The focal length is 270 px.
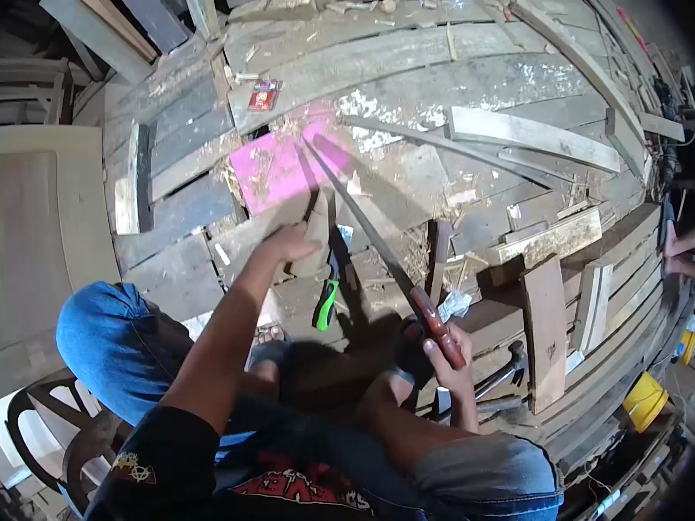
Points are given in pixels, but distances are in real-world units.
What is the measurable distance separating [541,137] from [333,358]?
2.784 feet

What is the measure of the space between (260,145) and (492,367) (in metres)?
0.794

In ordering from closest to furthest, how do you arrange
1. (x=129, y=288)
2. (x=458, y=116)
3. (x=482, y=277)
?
(x=129, y=288) → (x=458, y=116) → (x=482, y=277)

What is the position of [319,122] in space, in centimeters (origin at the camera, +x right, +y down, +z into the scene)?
(-6.5, -34.0, 59.3)

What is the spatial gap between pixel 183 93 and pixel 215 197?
375 mm

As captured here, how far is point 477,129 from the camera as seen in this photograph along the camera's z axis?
1.790 ft

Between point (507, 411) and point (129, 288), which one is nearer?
point (129, 288)

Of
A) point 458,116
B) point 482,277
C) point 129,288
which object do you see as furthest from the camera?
point 482,277

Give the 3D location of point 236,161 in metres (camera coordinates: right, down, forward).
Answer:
(-0.286, -0.259, 0.617)

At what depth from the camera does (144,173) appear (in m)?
0.586

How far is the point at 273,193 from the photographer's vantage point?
620 millimetres

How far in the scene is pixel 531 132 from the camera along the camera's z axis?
1.773 ft

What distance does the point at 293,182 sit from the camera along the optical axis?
61.4 cm

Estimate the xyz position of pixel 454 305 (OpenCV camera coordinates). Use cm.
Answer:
(25.8, 10.8, 59.9)

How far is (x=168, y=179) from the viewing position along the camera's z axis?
0.619m

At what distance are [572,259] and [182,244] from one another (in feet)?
3.688

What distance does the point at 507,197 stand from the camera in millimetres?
597

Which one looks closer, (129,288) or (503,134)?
(129,288)

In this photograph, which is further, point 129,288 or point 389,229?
point 389,229

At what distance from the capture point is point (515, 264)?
596mm

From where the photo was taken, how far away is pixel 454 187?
601 millimetres

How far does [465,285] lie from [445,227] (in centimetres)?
16.0

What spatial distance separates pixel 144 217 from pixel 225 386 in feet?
2.147
